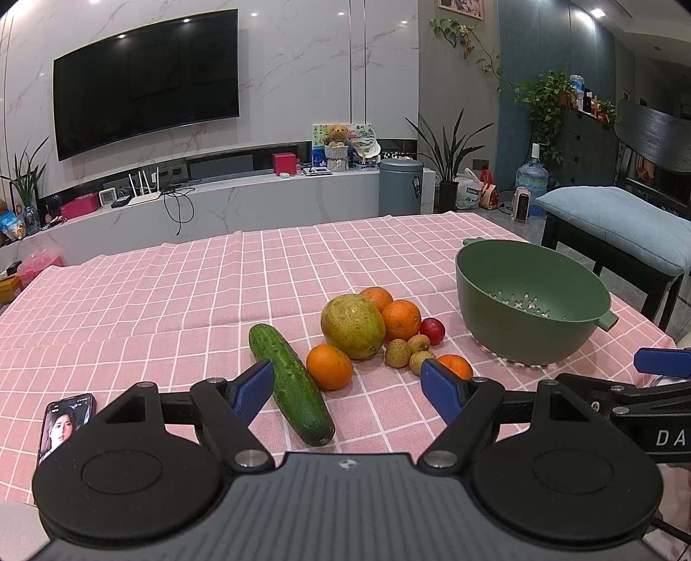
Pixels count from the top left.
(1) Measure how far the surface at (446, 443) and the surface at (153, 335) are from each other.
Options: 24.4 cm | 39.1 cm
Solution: 39.1 cm
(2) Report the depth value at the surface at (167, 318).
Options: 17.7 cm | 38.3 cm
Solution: 38.3 cm
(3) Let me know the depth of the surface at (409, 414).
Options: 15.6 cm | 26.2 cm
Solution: 26.2 cm
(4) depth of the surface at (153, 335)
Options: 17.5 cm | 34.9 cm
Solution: 34.9 cm
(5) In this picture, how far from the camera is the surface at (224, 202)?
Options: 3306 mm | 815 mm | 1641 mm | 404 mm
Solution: 1641 mm
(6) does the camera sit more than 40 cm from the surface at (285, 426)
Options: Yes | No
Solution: No
